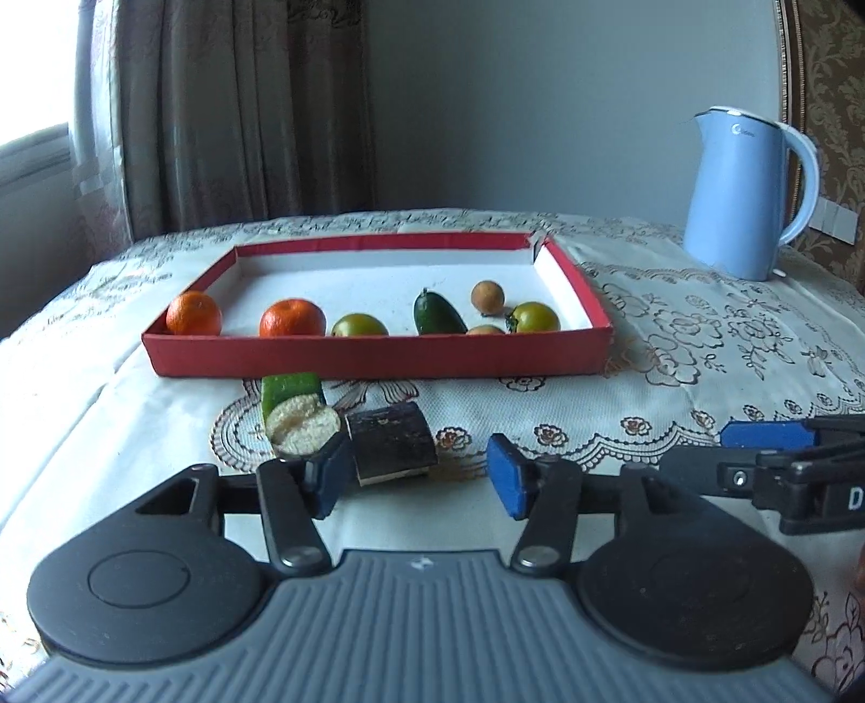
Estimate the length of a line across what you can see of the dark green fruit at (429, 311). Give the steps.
Actual size ≈ 2.7 cm
Edge pixels: (413, 312), (456, 310)
Size in pixels = √((456 − 413)² + (312 − 310)²) = 43 px
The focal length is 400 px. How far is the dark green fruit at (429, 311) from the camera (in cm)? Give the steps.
Distance = focal length × actual size / size in pixels = 400 × 2.7 / 43 = 25.1 cm
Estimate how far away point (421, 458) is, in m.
0.165
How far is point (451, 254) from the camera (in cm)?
39.1
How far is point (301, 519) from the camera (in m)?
0.073
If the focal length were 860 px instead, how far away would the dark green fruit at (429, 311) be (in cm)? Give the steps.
Distance = focal length × actual size / size in pixels = 860 × 2.7 / 43 = 54.0 cm
